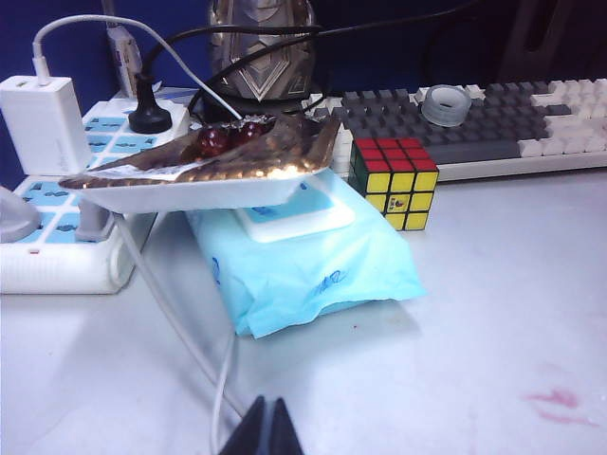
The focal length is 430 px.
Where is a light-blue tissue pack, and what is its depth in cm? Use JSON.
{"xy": [279, 284], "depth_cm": 24.1}
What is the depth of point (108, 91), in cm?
51.2
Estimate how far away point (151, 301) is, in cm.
28.1
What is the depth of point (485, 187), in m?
0.40
